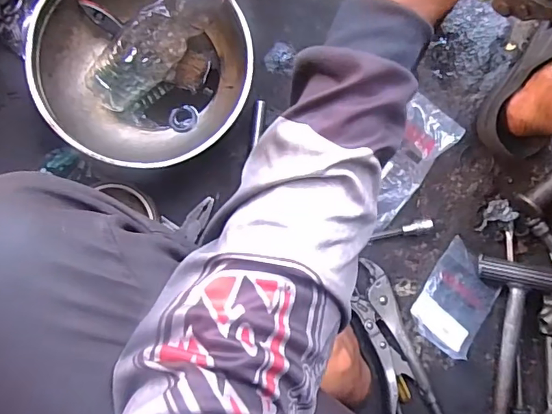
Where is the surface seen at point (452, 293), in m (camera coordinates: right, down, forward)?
(0.237, 0.115, 0.674)

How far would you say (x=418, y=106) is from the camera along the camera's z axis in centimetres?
64.6

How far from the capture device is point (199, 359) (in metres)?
0.263

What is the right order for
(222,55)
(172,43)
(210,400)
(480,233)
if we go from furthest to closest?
(480,233)
(222,55)
(172,43)
(210,400)

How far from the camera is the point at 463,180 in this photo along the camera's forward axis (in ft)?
2.212

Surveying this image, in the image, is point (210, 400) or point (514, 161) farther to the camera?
point (514, 161)

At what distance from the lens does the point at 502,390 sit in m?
0.655

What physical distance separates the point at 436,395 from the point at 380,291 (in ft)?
0.512

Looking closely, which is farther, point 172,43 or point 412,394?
point 412,394

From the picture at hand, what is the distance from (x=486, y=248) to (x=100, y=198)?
0.560 m

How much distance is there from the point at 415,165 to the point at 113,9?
0.435 metres

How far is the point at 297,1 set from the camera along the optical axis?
0.643 meters

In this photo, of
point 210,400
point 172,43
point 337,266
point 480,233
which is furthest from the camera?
point 480,233

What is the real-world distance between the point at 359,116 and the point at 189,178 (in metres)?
0.434

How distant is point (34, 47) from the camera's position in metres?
0.533

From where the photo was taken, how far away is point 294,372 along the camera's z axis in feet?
0.951

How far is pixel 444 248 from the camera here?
0.681 metres

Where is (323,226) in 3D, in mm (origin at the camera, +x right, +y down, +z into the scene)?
(27, 11, 282)

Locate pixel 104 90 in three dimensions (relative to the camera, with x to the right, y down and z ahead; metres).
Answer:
(-0.209, -0.143, 0.585)

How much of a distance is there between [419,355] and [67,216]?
0.535 metres

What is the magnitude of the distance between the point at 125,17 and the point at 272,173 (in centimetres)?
42.8

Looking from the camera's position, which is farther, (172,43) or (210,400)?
(172,43)

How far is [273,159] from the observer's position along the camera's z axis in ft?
0.993
